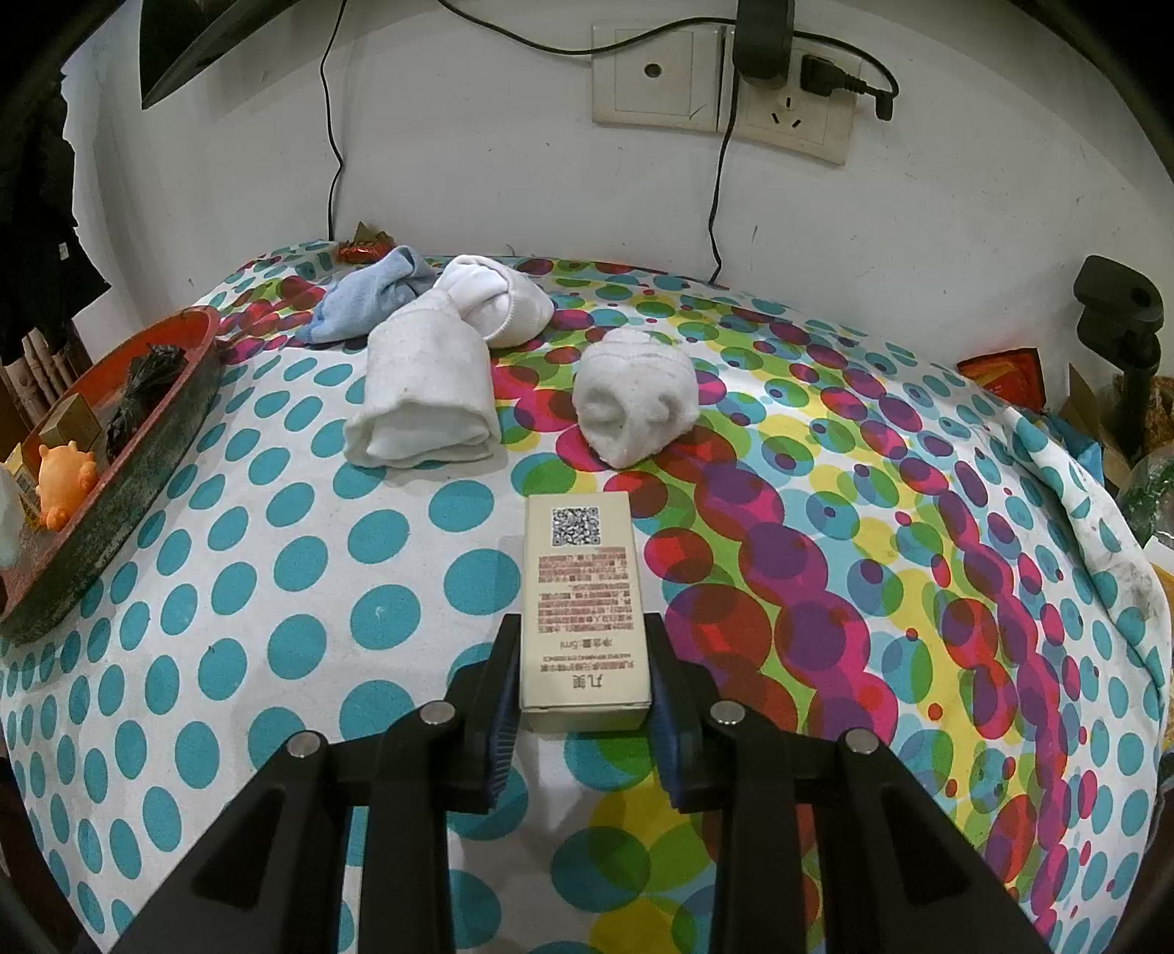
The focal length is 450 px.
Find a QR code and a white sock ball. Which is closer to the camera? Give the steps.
QR code: at (576, 528), depth: about 11.9 cm
White sock ball: at (500, 298), depth: about 20.5 cm
Comparison: 11.9 < 20.5
Answer: QR code
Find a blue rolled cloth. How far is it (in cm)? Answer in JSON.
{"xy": [375, 294], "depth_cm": 21.7}
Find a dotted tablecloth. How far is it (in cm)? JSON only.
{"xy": [294, 588], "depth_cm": 13.8}
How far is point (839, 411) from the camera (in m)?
0.20
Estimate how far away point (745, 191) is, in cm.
23.1
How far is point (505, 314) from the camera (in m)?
0.21
